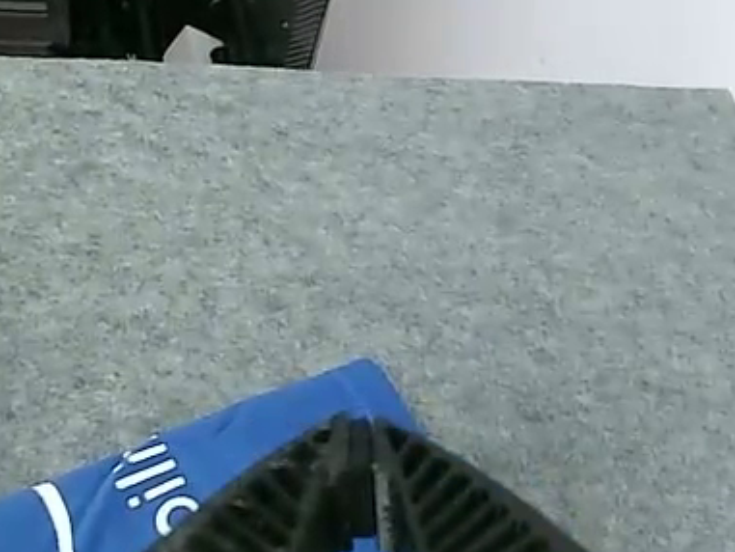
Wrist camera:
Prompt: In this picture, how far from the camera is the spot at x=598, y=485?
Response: Looks like 31.7 centimeters.

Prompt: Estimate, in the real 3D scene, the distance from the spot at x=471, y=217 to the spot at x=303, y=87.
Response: They're about 10.0 centimeters apart.

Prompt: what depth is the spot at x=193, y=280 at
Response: It's roughly 33.3 centimeters from the lens.

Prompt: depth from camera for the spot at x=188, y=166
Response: 36.6 centimeters, roughly.

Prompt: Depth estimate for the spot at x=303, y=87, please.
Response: Approximately 41.2 centimeters.

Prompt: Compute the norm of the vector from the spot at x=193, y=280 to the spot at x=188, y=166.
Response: That's roughly 5.8 centimeters.

